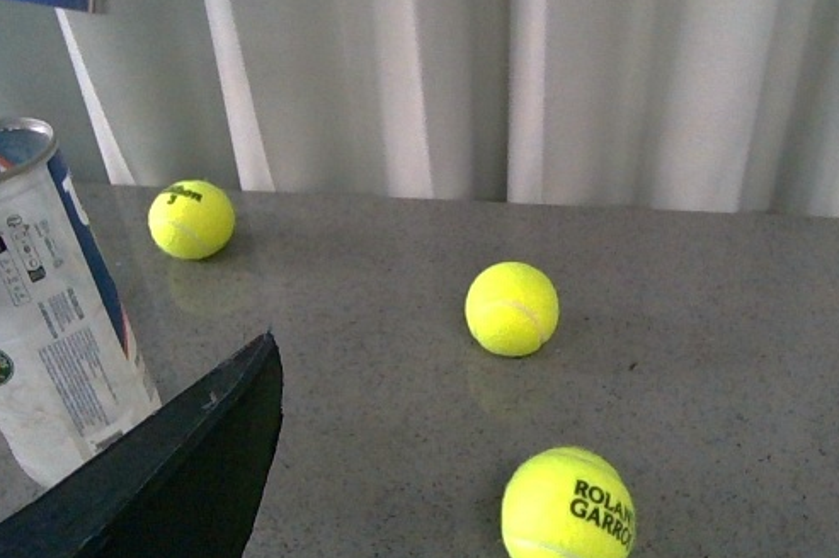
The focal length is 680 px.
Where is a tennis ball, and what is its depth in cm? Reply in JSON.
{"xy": [567, 507], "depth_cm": 32.2}
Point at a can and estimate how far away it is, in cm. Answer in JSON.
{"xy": [45, 346], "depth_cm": 32.7}
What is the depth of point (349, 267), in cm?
60.3
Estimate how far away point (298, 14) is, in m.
0.630
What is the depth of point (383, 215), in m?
0.685
